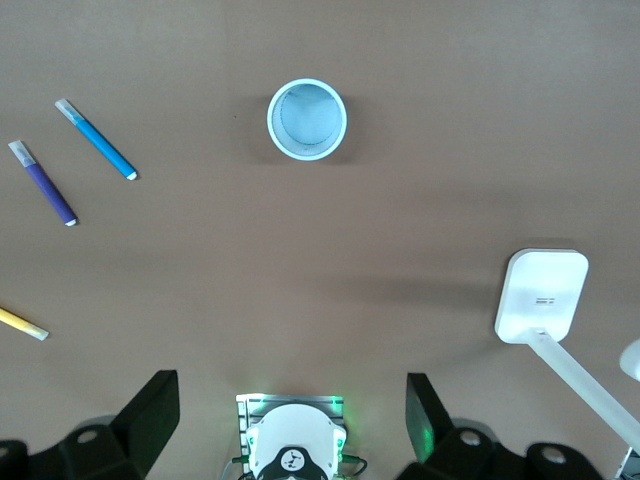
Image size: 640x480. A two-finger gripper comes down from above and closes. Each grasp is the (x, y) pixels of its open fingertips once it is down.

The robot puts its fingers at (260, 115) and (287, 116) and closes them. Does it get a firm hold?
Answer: Yes

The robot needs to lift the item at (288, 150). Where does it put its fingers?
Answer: [[327, 130], [347, 141]]

